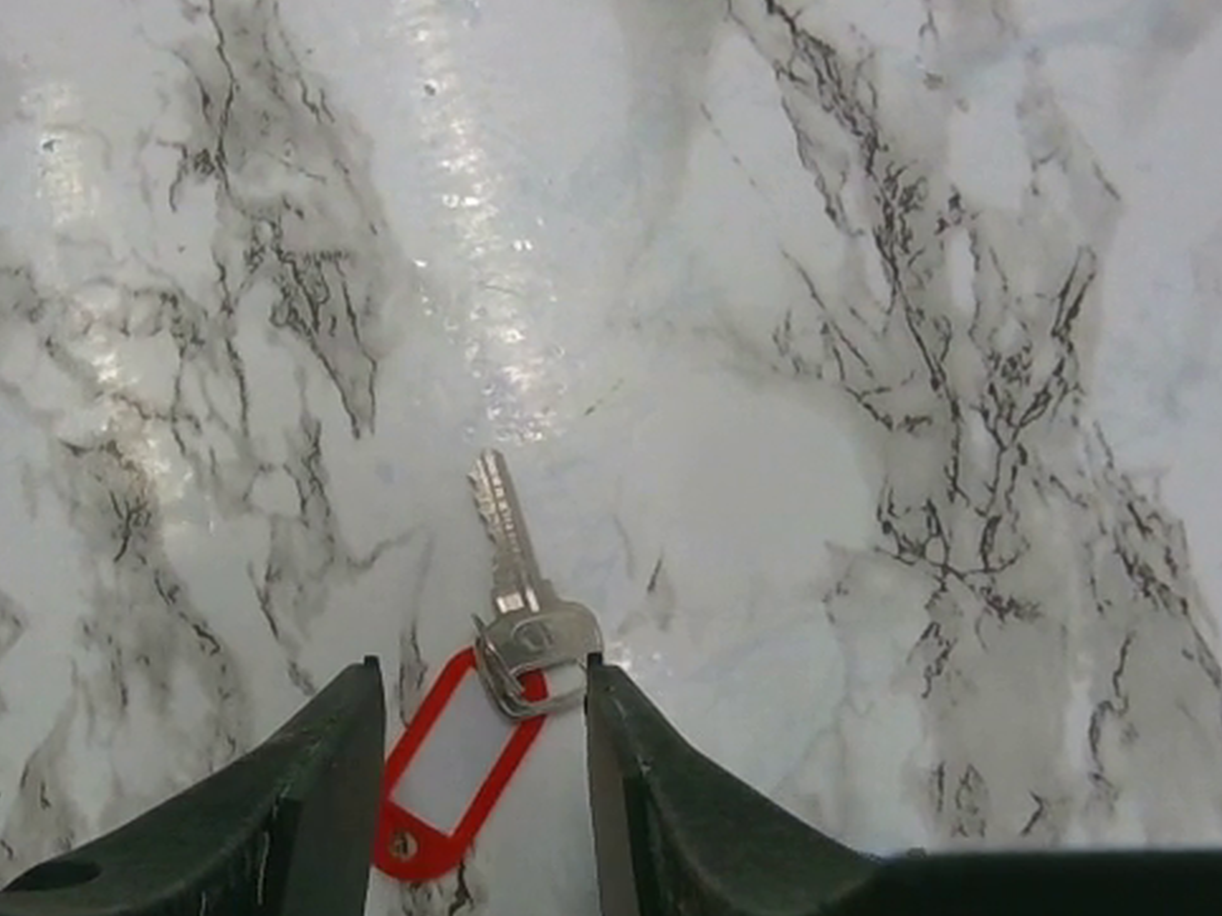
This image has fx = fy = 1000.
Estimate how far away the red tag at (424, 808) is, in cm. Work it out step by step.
True size: about 3.7 cm
Edges: (387, 871), (489, 703)
Size in pixels = sqrt((489 - 387)^2 + (871 - 703)^2) = 197 px
Distance from the camera = focal length * true size / size in pixels = 1000 * 3.7 / 197 = 18.8 cm
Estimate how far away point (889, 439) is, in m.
0.201
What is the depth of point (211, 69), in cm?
20.8
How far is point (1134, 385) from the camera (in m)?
0.203
